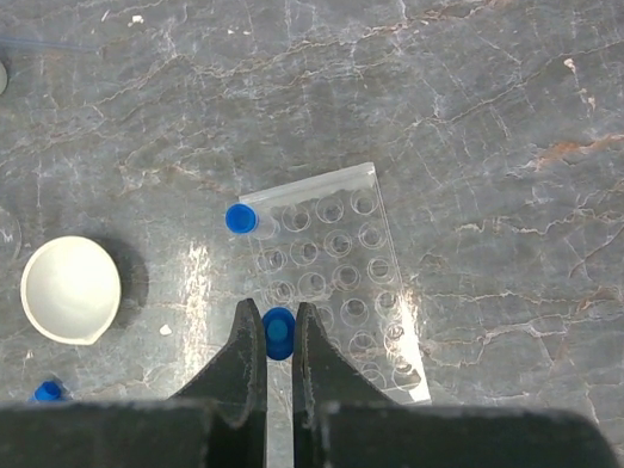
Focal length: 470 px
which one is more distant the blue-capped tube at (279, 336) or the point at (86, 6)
point at (86, 6)
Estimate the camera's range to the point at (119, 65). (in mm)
302
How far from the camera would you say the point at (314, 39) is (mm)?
290
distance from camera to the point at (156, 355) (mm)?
290
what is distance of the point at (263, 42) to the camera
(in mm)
293
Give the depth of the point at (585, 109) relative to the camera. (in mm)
272
